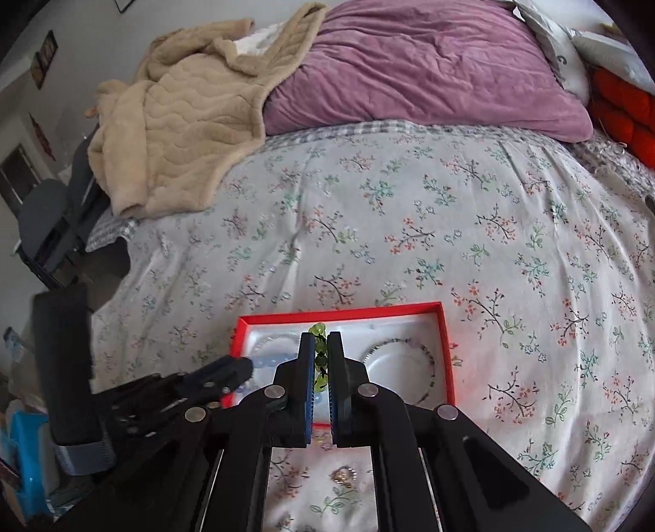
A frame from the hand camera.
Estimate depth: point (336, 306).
27.2cm.
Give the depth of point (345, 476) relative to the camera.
16.1cm.
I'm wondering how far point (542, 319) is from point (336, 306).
22.3cm.
